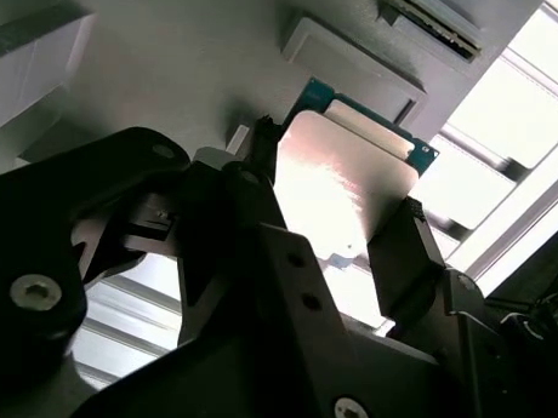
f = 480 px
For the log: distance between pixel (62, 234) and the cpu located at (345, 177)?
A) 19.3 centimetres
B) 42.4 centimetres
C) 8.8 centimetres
C
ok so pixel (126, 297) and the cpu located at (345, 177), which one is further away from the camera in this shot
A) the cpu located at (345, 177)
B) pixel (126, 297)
B
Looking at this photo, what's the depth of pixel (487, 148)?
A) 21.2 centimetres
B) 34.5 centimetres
A
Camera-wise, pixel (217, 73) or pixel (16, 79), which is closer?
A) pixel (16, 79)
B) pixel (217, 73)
A
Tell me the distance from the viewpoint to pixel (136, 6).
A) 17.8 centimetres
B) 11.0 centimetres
A
